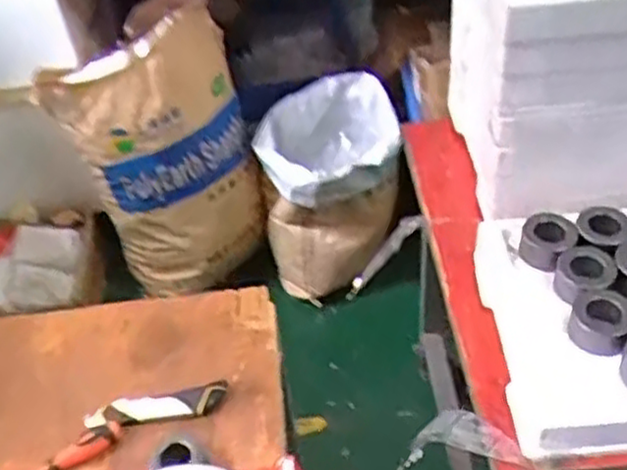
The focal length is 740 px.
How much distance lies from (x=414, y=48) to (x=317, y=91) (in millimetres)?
264

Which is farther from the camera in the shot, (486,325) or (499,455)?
(486,325)

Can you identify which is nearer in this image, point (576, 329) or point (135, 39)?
point (576, 329)

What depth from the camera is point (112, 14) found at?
154.7cm

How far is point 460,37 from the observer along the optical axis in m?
1.036

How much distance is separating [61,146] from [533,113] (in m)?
1.214

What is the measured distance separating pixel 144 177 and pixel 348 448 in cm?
70.6

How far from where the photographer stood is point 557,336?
81.4cm

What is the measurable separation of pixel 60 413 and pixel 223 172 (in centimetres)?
82.3

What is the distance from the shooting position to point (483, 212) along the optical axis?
3.225 feet

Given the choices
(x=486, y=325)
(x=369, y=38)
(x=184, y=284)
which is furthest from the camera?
(x=369, y=38)

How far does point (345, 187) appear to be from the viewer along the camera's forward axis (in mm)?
1637

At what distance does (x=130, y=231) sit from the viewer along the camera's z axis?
1.664 meters

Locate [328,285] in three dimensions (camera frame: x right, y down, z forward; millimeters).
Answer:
(36, 120, 1752)

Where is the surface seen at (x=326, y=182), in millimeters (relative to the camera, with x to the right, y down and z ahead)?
(29, -114, 1600)

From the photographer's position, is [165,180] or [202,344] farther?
[165,180]

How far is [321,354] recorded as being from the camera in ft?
5.750

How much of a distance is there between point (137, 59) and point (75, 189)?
1.578 ft

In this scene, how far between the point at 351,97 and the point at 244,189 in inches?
13.63

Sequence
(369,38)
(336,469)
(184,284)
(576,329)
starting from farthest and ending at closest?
1. (369,38)
2. (184,284)
3. (336,469)
4. (576,329)

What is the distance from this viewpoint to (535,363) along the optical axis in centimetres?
83.6

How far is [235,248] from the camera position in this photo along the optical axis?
1.782 metres

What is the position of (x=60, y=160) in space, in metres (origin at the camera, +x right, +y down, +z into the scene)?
(-0.606, -0.178, 1.763)
